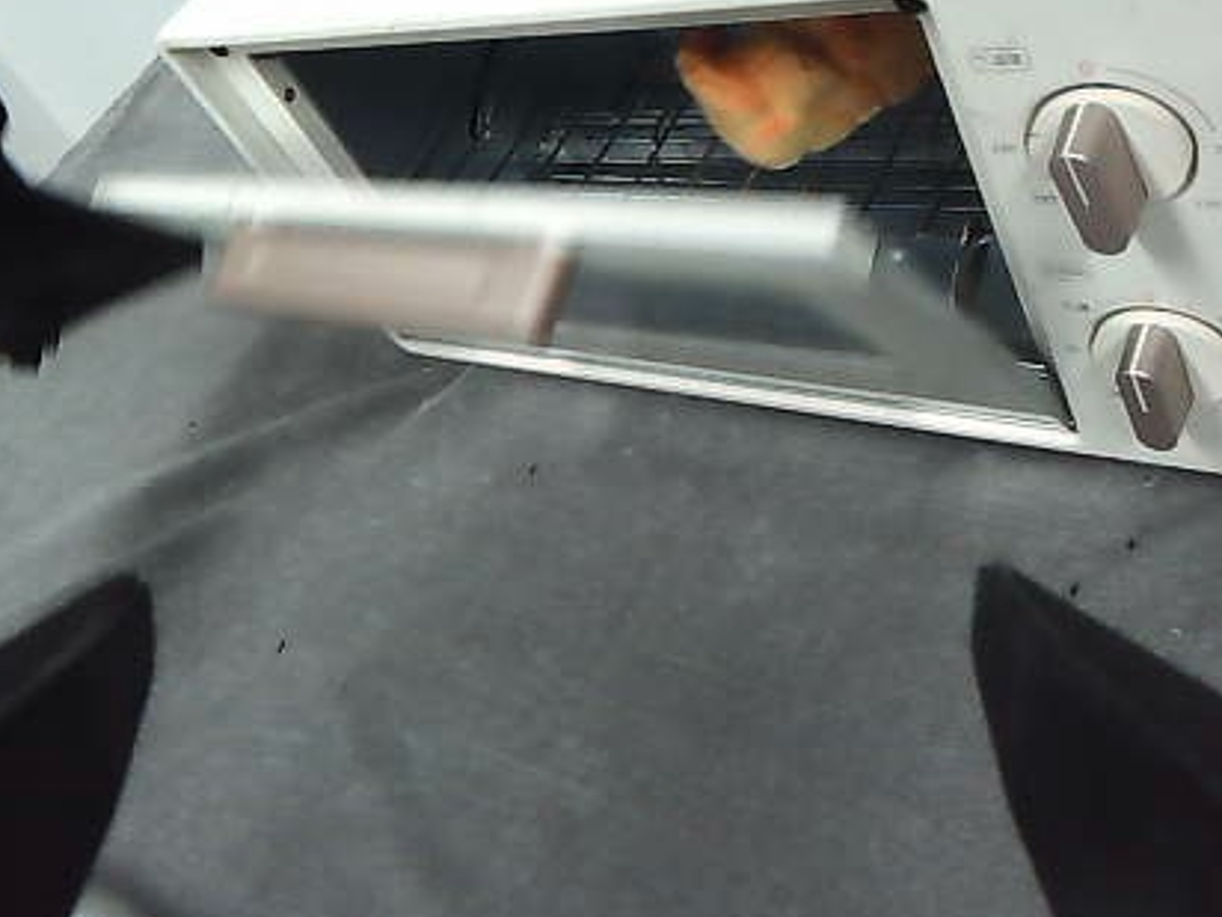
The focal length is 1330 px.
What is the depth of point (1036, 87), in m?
0.301
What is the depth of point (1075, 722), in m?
0.100
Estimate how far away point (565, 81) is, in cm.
59.3
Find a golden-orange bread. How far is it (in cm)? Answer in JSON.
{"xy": [784, 87], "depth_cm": 37.8}
